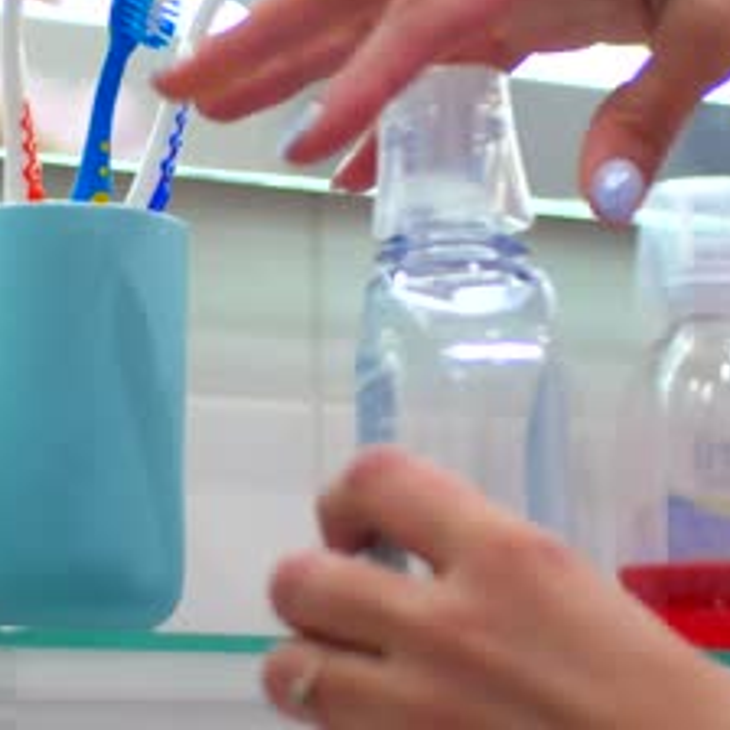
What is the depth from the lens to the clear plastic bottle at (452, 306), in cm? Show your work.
Opposite edges: (477, 67), (505, 507)
Physical span parallel to the image plane ≈ 13.2 cm
Span in pixels = √((505 − 477)² + (507 − 67)²) = 441 px
Focal length ≈ 1890 px
Depth = focal length × physical span / span in pixels = 1890 × 13.2 / 441 = 56.6 cm
